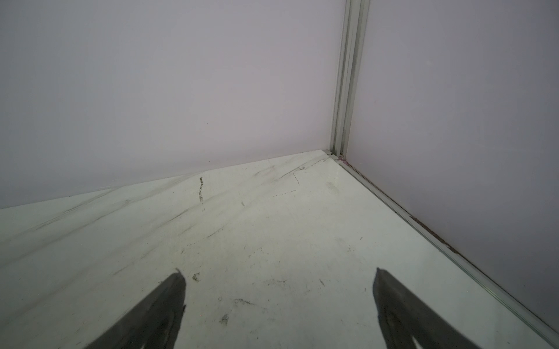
**Question:** does the spot at (219, 87) sit further than 0.18 m away from the lens
True or false?
**Answer:** True

**Question:** does the spot at (147, 107) sit further than 0.2 m away from the lens
True or false?
**Answer:** True

**Question:** does the spot at (151, 135) sit further than 0.6 m away from the lens
True or false?
**Answer:** False

**Question:** does the spot at (191, 153) sit further than 0.2 m away from the lens
True or false?
**Answer:** True

**Question:** does the spot at (338, 226) sit further than 0.44 m away from the lens
True or false?
**Answer:** False

**Question:** does the spot at (287, 298) sit further than 0.11 m away from the lens
True or false?
**Answer:** True

**Question:** Find the distance between the spot at (70, 281) and the camera. Use metres.
**Answer:** 0.215

